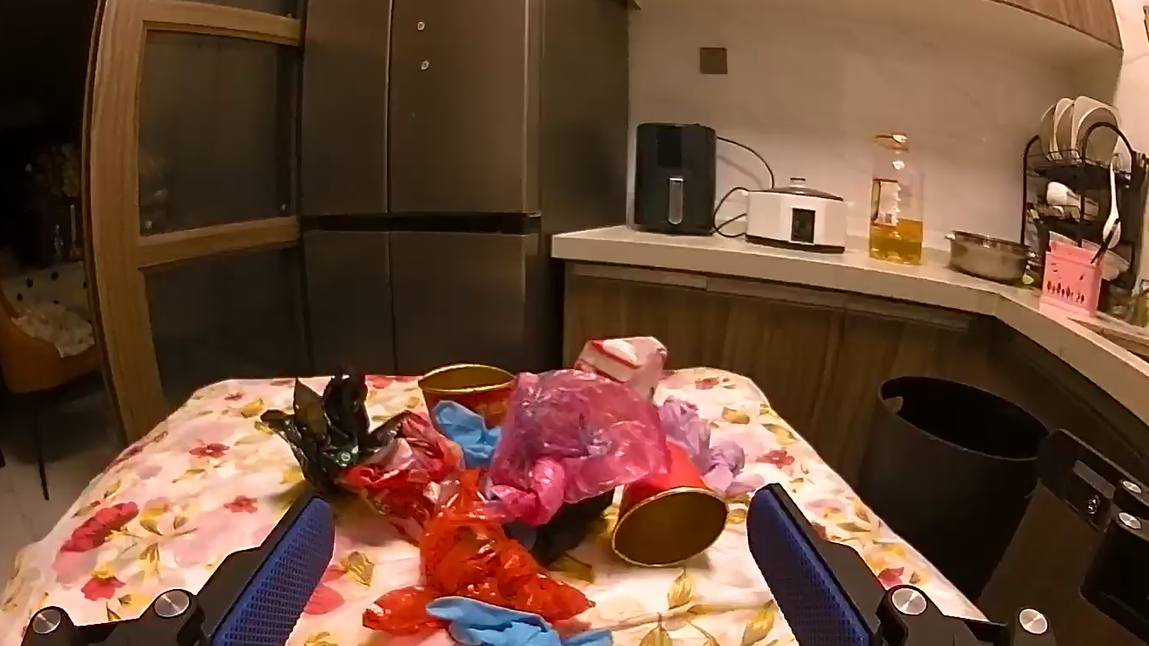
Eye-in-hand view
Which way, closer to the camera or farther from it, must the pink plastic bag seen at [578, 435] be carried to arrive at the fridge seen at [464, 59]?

farther

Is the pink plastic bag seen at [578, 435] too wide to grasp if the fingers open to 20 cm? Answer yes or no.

No

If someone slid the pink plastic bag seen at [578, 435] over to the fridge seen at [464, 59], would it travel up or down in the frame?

up

